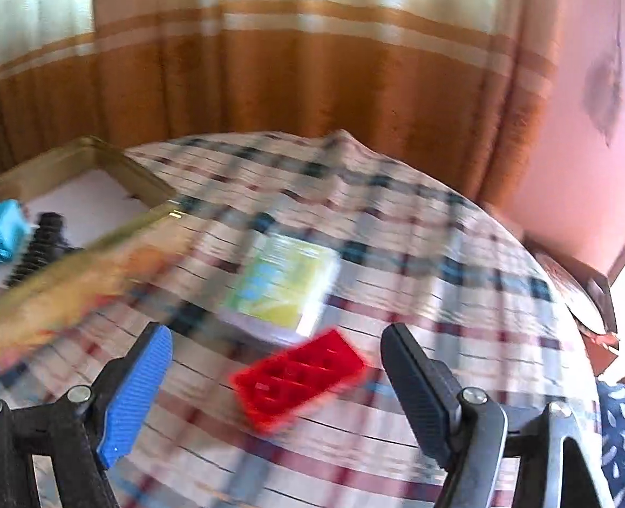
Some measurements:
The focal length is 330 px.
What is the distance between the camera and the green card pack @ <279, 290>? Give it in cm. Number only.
19.2

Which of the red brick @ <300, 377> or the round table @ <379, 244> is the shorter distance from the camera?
red brick

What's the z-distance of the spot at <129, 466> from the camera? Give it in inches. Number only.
4.8

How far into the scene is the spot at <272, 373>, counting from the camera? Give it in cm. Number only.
15.5

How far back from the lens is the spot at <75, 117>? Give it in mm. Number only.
774

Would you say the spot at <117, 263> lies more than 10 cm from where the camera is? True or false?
True

